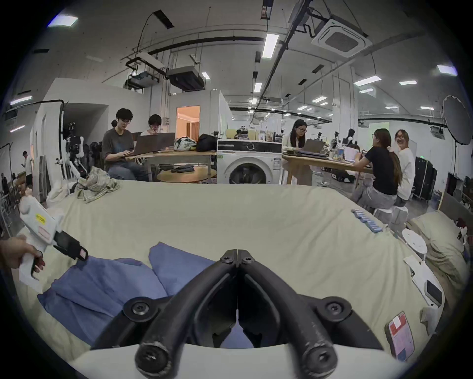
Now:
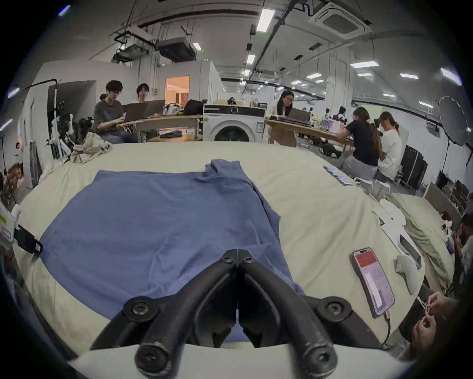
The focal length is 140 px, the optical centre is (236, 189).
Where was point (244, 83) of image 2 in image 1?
[252, 111]
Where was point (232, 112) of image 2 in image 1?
[248, 149]
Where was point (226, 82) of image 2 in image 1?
[235, 111]
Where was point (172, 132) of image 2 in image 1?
[184, 166]
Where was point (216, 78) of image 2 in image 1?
[225, 108]
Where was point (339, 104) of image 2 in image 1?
[347, 126]
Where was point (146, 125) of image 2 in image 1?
[157, 159]
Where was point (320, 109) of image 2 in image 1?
[328, 133]
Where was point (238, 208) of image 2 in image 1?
hidden
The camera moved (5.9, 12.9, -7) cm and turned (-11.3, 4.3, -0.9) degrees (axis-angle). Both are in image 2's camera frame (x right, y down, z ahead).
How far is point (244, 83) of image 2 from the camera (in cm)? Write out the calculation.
Match in image 1: (252, 111)
Lens distortion: too large to triangulate
Estimated depth ≈ 607.5 cm
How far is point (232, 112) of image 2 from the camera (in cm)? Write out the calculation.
Match in image 1: (248, 149)
Lens distortion: too large to triangulate
Estimated depth ≈ 115.2 cm
